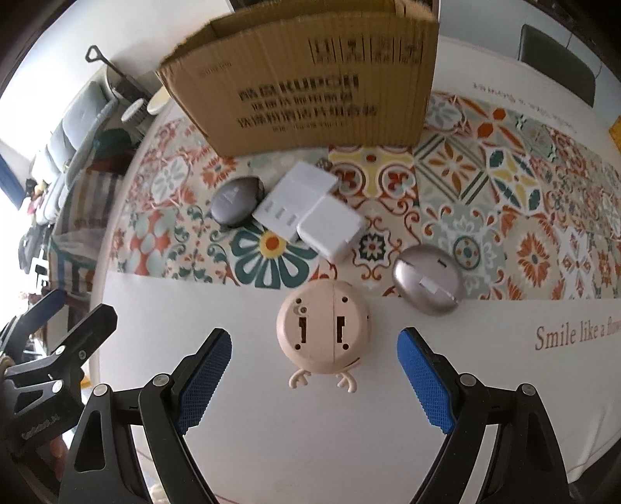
- the surface at (377,408) depth value: 17.1 cm.
- point-to-point distance the open cardboard box at (311,89)–the white power strip at (297,200): 10.2 cm.
- farther from camera (the dark grey round case at (238,201) vs the open cardboard box at (311,89)): The dark grey round case.
- farther item, the white charger cube at (332,229) vs the silver oval case at (427,285): The white charger cube.
- the white power strip at (297,200) camera depth: 21.0 cm.
- the surface at (396,127) distance from lens: 19.7 cm.
